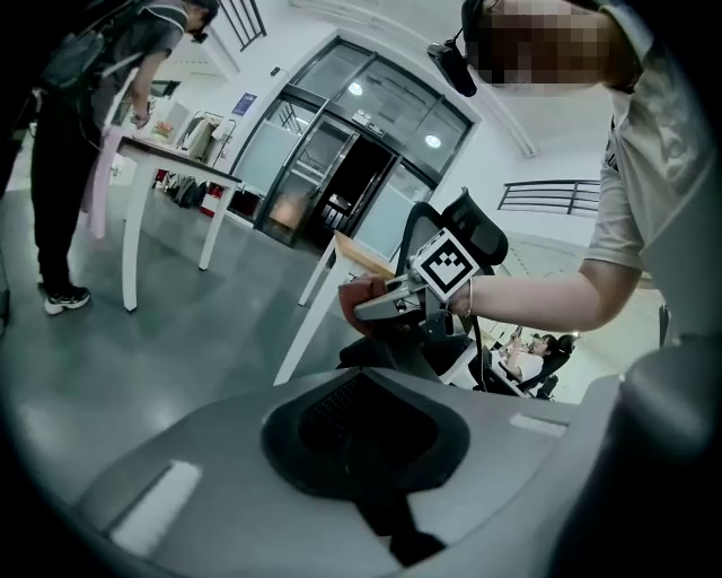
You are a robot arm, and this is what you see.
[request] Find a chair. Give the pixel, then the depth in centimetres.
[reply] column 486, row 233, 54 centimeters
